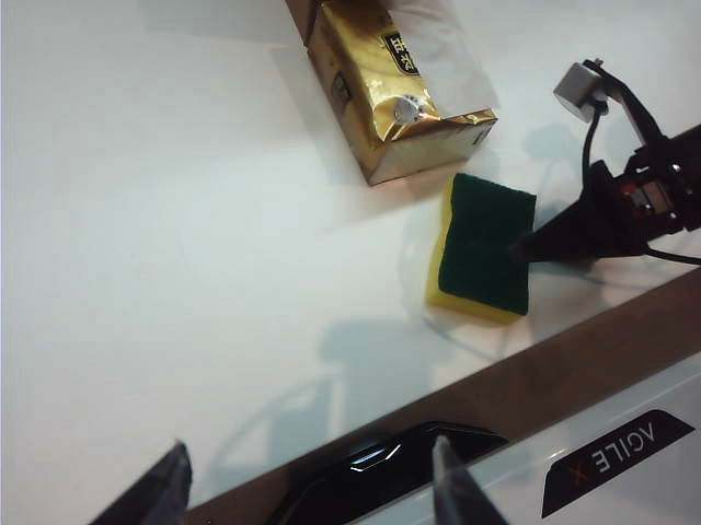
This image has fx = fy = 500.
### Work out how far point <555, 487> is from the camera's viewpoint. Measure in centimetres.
34.6 centimeters.

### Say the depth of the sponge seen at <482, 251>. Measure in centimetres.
37.2 centimeters.

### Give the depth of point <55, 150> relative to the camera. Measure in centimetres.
35.5 centimeters.

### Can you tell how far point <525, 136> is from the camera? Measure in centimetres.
45.5 centimeters.

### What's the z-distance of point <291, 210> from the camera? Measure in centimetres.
37.9 centimeters.

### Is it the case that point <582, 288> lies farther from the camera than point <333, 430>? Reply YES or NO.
YES.

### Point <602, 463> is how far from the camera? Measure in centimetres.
36.0 centimeters.

